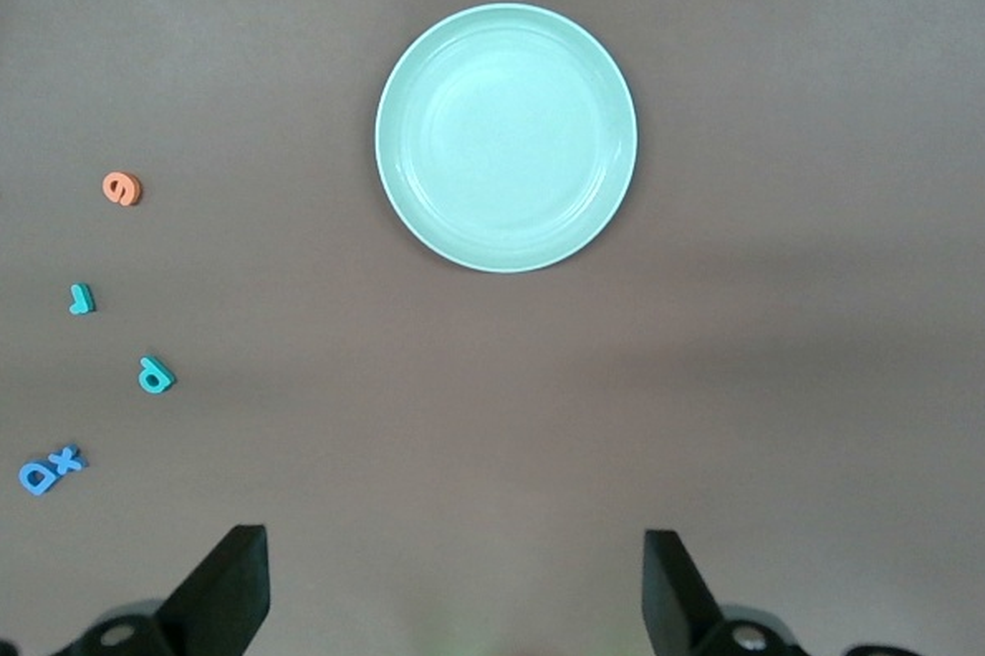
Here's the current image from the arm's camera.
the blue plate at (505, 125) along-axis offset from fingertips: 35.8cm
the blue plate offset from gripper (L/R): 1.5cm to the right
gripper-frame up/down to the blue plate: 16.4cm up
